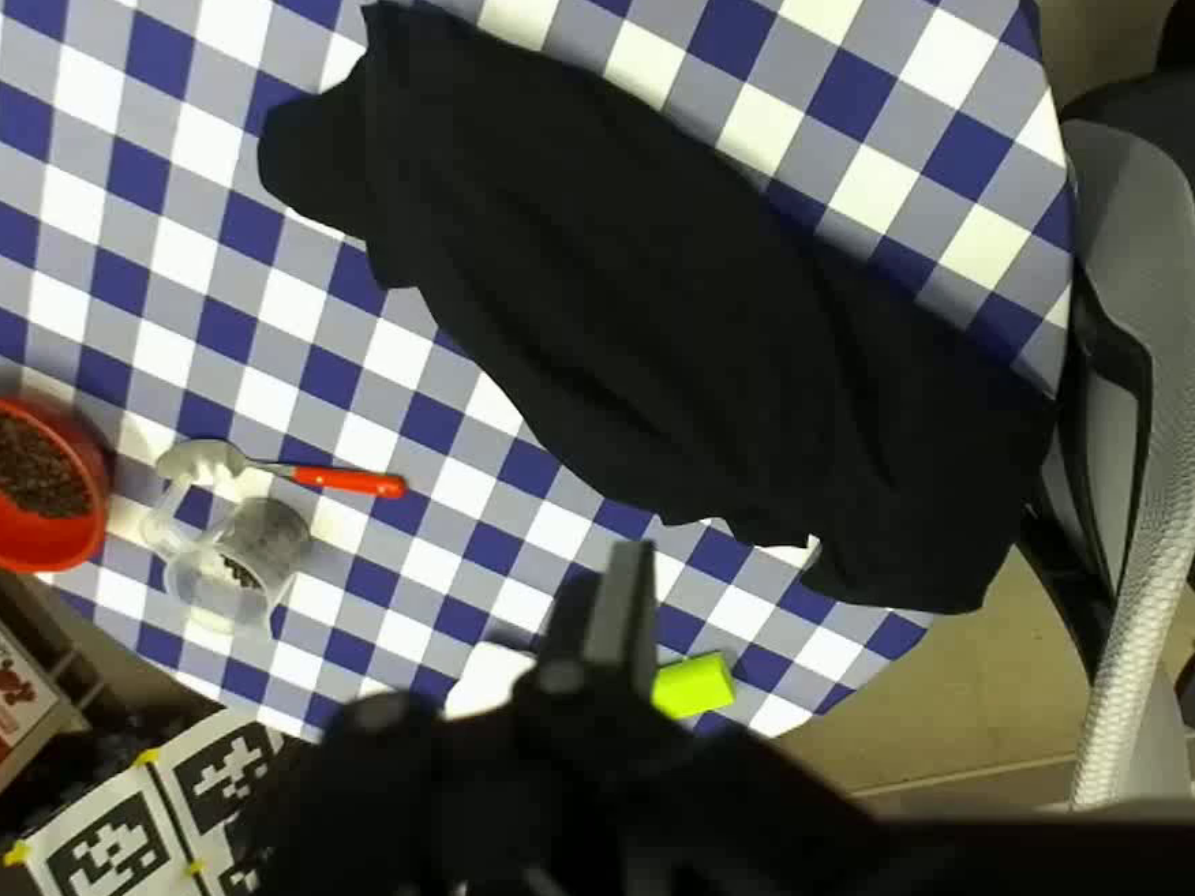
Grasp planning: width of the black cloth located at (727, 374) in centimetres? 22.1 centimetres
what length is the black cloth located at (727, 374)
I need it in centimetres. 53.3 centimetres
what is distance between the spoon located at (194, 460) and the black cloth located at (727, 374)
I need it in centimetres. 42.8 centimetres
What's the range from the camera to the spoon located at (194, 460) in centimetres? 76.5 centimetres
